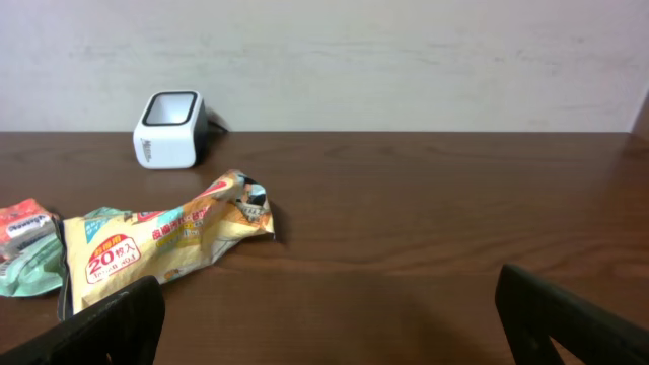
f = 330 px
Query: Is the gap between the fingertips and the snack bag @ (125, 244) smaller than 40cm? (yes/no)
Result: Yes.
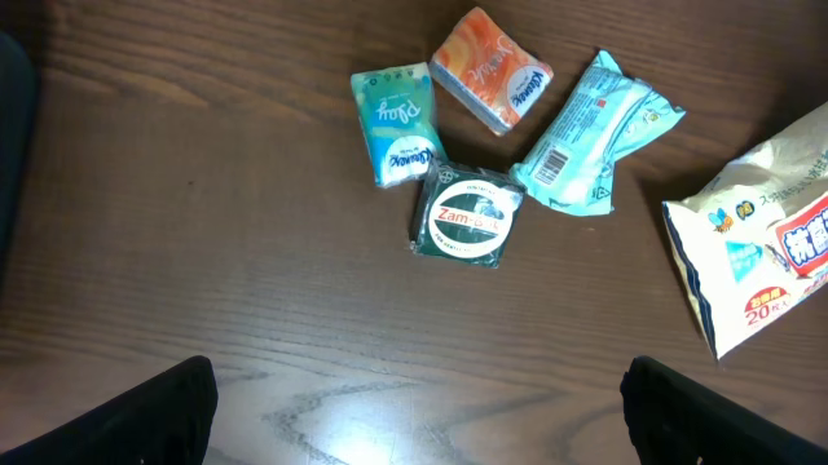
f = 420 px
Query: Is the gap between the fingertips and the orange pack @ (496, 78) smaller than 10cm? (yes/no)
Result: No.
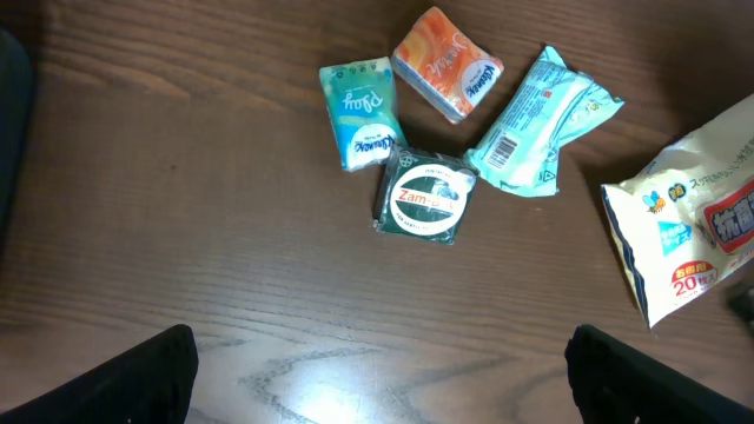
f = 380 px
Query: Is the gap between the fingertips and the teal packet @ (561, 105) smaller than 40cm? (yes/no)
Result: Yes.
